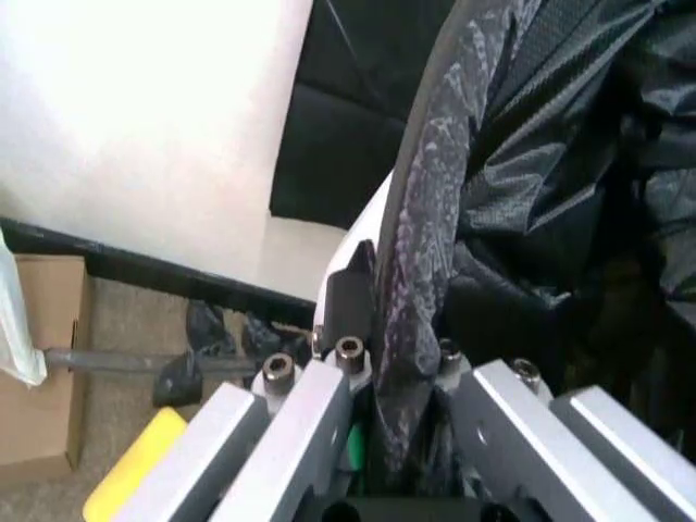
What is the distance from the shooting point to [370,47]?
0.300 m

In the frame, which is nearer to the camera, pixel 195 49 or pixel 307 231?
pixel 195 49

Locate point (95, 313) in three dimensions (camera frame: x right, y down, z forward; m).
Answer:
(-0.328, 0.050, 0.461)

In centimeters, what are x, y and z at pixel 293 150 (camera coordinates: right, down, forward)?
(-5.2, -8.3, 34.8)

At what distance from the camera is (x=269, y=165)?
1.312 feet

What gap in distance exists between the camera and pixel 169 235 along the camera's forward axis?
453 millimetres

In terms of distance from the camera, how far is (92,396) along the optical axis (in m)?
0.421

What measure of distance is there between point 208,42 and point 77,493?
0.377 m

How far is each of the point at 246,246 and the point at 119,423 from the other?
8.58 inches

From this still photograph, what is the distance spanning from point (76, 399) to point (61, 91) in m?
0.239

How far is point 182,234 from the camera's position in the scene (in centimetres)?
45.4

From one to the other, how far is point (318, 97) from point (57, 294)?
0.348 m

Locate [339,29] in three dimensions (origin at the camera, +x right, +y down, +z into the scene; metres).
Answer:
(-0.005, -0.144, 0.292)

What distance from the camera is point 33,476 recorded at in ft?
1.159

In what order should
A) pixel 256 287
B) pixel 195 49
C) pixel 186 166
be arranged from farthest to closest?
pixel 256 287 > pixel 186 166 > pixel 195 49

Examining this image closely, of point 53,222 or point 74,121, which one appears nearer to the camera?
point 74,121

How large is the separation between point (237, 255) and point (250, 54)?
0.697 feet

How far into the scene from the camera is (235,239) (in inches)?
18.20

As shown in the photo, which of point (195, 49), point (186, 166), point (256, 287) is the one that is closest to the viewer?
point (195, 49)

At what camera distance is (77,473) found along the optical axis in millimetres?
386

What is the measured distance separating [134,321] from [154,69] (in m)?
0.267

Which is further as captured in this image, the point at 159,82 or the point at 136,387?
the point at 136,387

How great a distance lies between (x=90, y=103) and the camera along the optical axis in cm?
34.4
